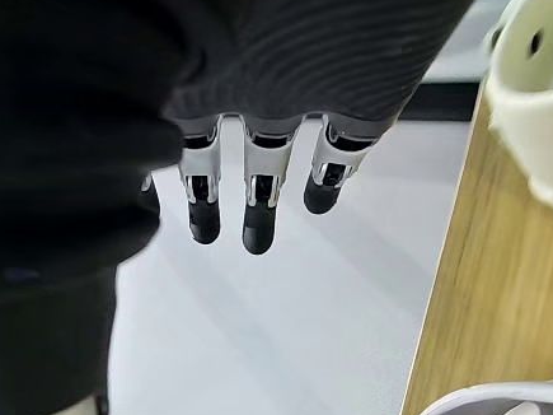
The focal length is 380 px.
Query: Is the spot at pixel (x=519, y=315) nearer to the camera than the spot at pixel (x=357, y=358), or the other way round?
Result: spot at pixel (x=519, y=315)
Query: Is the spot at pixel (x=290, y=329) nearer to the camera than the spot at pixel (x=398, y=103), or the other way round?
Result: spot at pixel (x=398, y=103)
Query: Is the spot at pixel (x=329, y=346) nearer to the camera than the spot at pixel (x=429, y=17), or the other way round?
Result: spot at pixel (x=429, y=17)
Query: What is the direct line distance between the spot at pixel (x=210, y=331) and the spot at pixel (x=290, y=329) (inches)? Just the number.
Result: 3.5
